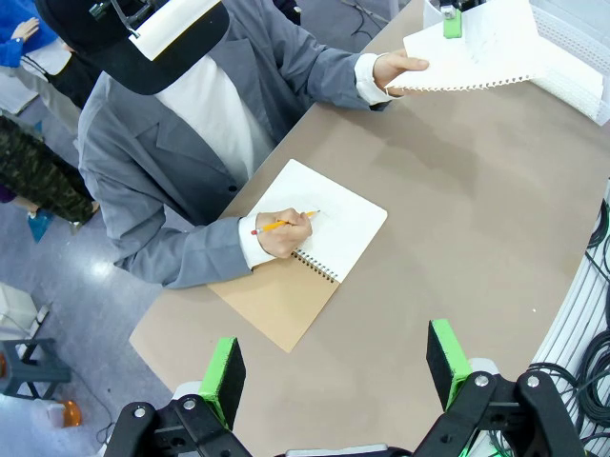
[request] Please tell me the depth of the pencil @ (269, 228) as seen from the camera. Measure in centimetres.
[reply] 52.6
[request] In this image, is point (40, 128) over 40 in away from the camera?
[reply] yes
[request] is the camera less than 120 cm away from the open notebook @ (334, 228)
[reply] yes
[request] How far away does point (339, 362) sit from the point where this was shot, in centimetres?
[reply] 51.4
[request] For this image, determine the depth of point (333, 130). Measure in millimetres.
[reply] 636
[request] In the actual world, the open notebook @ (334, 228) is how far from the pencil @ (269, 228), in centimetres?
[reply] 11.5
